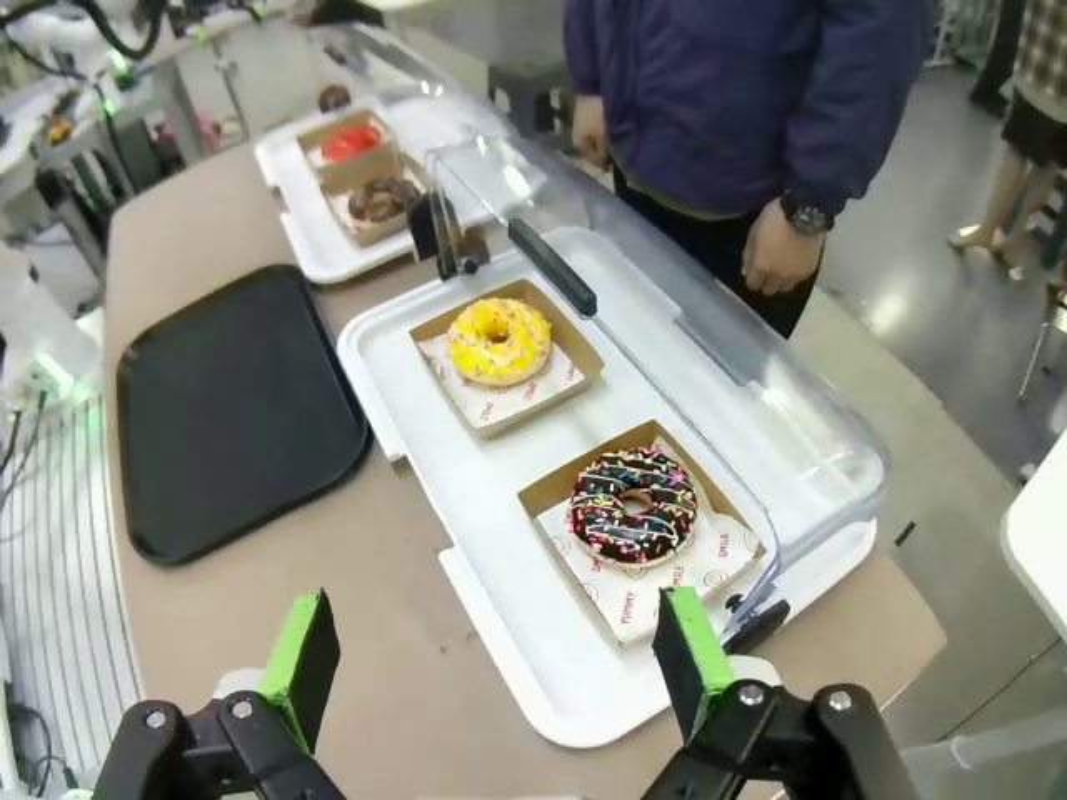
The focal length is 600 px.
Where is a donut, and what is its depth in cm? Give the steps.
Location: (646, 537)
Edge pixels: (569, 506), (696, 506)
Span in pixels = 696 - 569 = 127 px
True span ≈ 9.3 cm
Depth = focal length * true span / span in pixels = 600 * 9.3 / 127 = 43.9 cm
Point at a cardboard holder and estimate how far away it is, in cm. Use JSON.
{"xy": [520, 290], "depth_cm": 59.4}
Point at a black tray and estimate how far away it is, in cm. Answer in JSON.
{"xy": [242, 424], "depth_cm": 55.3}
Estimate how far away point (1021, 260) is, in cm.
181.7
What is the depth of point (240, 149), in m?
0.935
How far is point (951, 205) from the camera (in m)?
2.024
